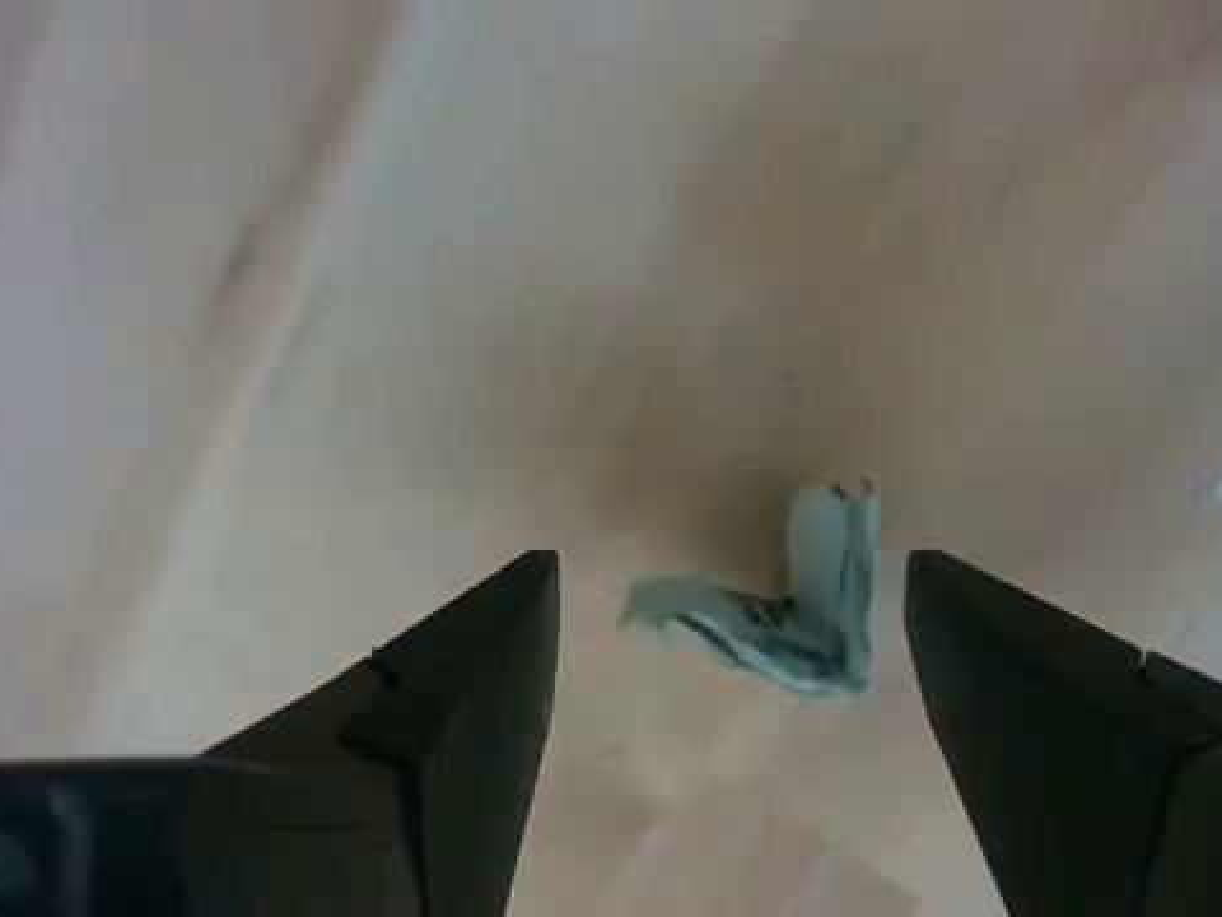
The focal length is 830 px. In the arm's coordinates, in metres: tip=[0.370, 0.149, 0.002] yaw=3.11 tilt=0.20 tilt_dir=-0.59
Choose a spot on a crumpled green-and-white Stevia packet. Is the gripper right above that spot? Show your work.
Crumpled green-and-white Stevia packet: pixel (775, 615)
Spot straight below the gripper: (749, 595)
Gap right in the image ≈ 0.003 m
Gap up in the image ≈ -0.003 m
Image right, in the arm's axes = (cos(yaw), sin(yaw)) = (cos(3.11), sin(3.11)) = (-1.000, 0.032)
Image up, in the arm's axes = (-sin(yaw), cos(yaw)) = (-0.032, -1.000)
Move = gap right × image right + gap up × image up = 0.003 × (-1.000, 0.032) + (-0.003) × (-0.032, -1.000) = (-0.003, 0.003) m
Goal = tip + move = (0.370, 0.149) + (-0.003, 0.003) = (0.367, 0.152) m
Distance to move = √((-0.003)² + 0.003²) = 0.004 m
Lined up (within 0.02 m)? 0.004 < 0.02, so yes
